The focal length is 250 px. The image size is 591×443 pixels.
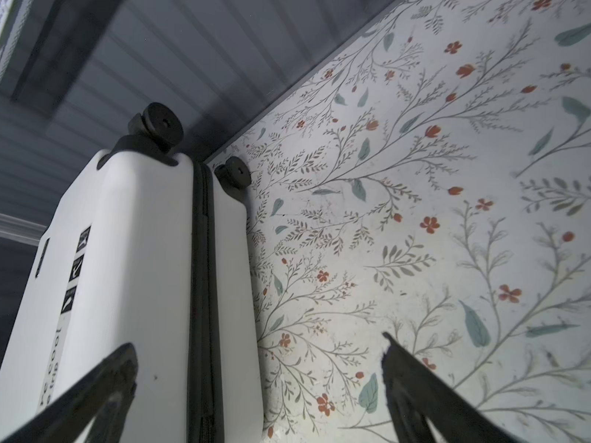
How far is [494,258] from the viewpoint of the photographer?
0.245m

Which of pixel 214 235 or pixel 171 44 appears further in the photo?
pixel 171 44

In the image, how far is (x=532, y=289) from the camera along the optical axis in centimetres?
22.7

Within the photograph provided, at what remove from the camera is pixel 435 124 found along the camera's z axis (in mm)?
310

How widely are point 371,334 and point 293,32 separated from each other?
1.486 ft

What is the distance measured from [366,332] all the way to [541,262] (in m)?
0.152

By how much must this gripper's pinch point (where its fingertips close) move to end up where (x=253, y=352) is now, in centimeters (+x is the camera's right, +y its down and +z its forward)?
(-3.9, 10.0, 20.7)

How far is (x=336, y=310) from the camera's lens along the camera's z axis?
300 millimetres

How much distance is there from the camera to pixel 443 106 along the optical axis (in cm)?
31.2

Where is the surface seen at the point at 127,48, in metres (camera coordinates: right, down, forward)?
(-0.284, -0.273, 0.377)

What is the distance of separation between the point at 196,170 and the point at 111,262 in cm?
15.8

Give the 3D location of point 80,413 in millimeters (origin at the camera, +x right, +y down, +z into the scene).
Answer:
(-56, 47, 58)

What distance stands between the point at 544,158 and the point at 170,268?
1.164ft

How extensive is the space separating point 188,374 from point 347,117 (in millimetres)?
366

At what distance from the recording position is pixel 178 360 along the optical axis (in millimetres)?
217

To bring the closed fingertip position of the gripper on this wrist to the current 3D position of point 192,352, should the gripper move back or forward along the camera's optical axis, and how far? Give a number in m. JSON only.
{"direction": "forward", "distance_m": 0.137}

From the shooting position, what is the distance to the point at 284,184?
0.408 m

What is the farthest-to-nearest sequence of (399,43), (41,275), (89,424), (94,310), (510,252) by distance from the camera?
1. (399,43)
2. (41,275)
3. (510,252)
4. (94,310)
5. (89,424)

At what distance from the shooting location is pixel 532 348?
0.711ft

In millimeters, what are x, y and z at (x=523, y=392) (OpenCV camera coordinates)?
(164, 117, 212)

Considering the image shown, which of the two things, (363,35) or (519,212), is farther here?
(363,35)

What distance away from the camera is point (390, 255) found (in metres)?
0.290

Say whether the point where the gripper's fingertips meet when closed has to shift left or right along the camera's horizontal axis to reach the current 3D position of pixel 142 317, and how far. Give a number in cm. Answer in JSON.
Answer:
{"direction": "left", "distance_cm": 11.9}

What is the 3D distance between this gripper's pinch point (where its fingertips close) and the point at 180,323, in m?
0.172

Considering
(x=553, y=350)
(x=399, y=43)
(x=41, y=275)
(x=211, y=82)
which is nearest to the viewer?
(x=553, y=350)

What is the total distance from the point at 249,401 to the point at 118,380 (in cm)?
23.9

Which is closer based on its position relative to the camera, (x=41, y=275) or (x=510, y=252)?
(x=510, y=252)
